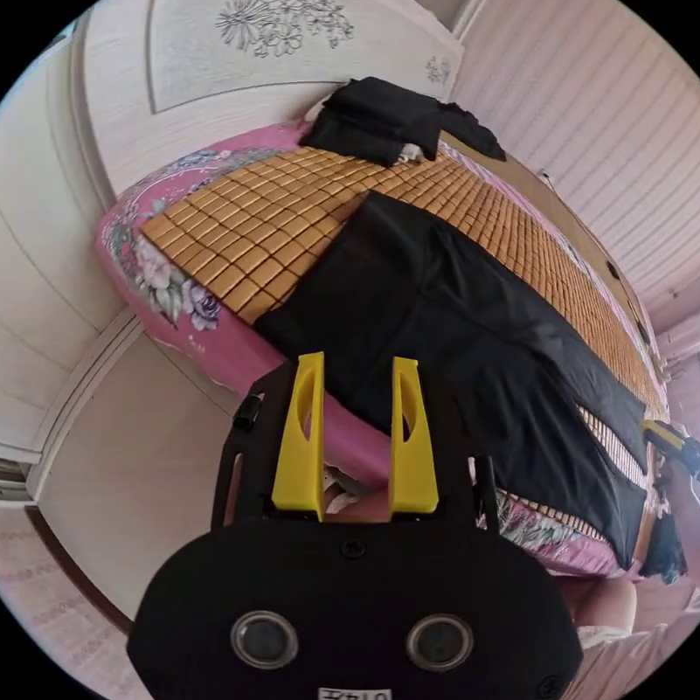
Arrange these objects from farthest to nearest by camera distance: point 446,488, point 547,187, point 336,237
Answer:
point 547,187 → point 336,237 → point 446,488

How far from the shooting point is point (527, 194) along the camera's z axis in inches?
31.32

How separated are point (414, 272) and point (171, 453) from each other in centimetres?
80.6

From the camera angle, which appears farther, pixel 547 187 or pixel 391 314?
pixel 547 187

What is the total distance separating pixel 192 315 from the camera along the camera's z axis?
25.9 centimetres

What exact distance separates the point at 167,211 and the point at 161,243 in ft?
0.243

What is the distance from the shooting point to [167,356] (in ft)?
2.289

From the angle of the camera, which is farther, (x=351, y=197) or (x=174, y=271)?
(x=351, y=197)

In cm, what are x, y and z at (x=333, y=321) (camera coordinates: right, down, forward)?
(-1.8, -3.1, 26.7)

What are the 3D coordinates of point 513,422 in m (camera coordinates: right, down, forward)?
(0.218, 0.097, 0.277)

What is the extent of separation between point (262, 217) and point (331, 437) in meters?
0.305

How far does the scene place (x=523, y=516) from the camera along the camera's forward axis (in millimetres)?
240

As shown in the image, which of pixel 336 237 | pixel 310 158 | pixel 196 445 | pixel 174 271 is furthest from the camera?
pixel 196 445

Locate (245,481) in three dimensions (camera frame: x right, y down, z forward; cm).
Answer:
(-3.2, 3.9, 6.4)

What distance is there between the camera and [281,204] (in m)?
0.326

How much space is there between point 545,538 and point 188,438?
88.8cm

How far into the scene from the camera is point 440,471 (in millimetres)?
66

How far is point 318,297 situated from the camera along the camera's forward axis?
0.275 m

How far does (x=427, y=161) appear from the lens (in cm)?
56.7

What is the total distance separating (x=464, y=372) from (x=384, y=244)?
8.09 inches

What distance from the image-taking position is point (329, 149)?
439 mm

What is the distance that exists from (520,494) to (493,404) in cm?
13.3

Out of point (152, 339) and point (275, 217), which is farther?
point (152, 339)
